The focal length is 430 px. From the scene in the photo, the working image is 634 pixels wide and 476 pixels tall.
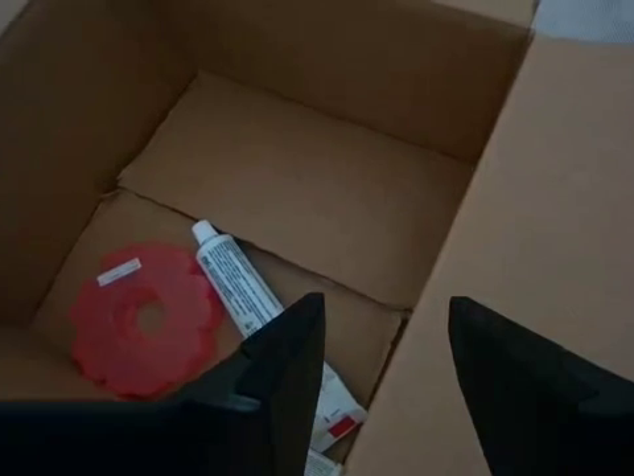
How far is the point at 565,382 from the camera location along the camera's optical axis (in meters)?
0.06

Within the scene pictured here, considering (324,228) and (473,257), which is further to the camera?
(324,228)

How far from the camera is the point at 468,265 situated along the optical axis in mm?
187

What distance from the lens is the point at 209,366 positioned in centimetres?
34.5

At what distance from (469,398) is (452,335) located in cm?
1.6

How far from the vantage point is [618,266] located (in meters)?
0.17

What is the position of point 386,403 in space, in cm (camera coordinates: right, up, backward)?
(2.9, -6.9, -17.5)

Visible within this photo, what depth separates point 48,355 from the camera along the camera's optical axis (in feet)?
1.15

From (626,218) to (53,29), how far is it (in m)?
0.38

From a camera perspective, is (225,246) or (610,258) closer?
(610,258)

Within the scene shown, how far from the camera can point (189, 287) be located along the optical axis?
13.70 inches

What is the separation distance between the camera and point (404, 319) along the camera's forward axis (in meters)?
0.33

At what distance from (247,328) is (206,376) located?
269mm

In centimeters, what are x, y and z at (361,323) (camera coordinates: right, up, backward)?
(3.5, -6.8, -33.7)

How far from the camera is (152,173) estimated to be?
411 millimetres

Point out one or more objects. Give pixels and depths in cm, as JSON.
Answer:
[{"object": "white tube", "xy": [233, 286], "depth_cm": 33.4}, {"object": "red disc", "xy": [141, 317], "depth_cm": 35.0}]

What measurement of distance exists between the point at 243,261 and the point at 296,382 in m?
0.28

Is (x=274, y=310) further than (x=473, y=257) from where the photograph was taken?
Yes
